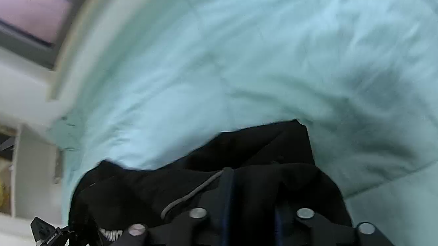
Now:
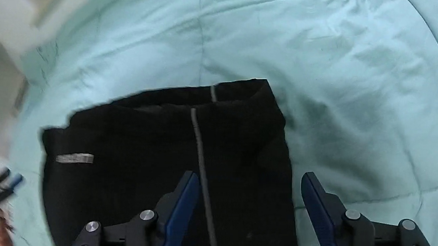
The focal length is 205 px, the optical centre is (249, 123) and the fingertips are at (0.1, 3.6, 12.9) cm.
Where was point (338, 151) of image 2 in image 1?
[369, 135]
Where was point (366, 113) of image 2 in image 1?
[385, 93]
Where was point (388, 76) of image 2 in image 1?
[394, 50]
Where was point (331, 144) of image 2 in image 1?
[361, 131]
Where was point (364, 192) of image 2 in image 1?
[403, 165]
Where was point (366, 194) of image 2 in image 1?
[404, 167]
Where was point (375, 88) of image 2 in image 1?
[386, 66]
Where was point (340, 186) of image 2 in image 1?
[379, 167]
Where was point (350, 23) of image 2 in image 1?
[344, 12]
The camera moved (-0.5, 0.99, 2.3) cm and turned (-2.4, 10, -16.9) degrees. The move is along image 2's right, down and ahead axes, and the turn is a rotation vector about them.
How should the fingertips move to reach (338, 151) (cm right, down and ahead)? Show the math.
Same point in image 1: (369, 135)
Lens distortion: too large to triangulate
Depth by eye: about 21.8 cm
Right of the camera: about 10.2 cm
Down from the camera: about 3.2 cm
From the fingertips = (right, down, depth) - fingertips = (10.2, 3.2, 21.8) - (0.1, 3.6, 12.9) = (10.1, -0.4, 8.9) cm
Between the fingers? no
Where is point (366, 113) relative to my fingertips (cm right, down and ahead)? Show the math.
Same point in image 1: (385, 93)
Lens distortion: too large to triangulate
Depth by eye: about 21.6 cm
Right of the camera: about 13.9 cm
Down from the camera: about -1.1 cm
From the fingertips = (right, down, depth) - fingertips = (13.9, -1.1, 21.6) - (0.1, 3.6, 12.9) = (13.8, -4.7, 8.7) cm
Between the fingers? no
